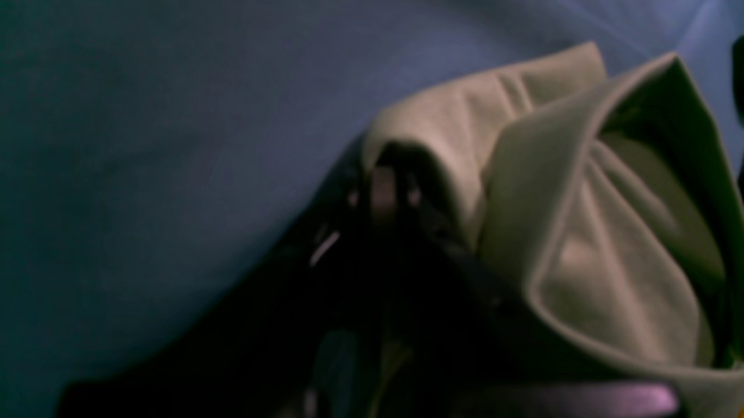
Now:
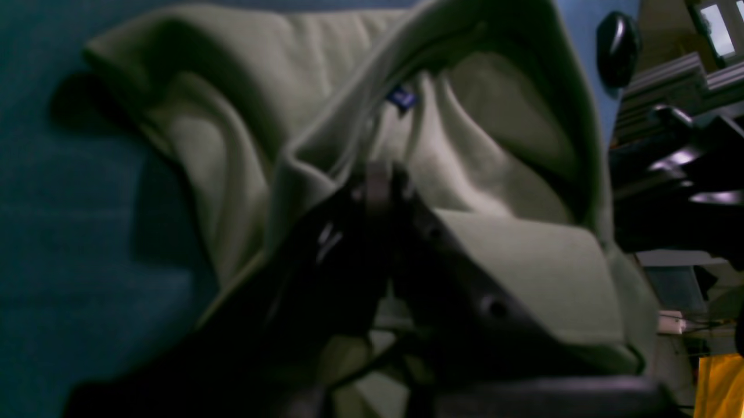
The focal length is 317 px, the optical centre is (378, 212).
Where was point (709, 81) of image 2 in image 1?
out of view
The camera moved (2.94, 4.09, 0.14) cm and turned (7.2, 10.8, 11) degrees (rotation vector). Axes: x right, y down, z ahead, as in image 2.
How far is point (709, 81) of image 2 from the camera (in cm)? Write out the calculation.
Match in image 1: out of view, so can't triangulate
Depth by eye ≈ 60.0 cm
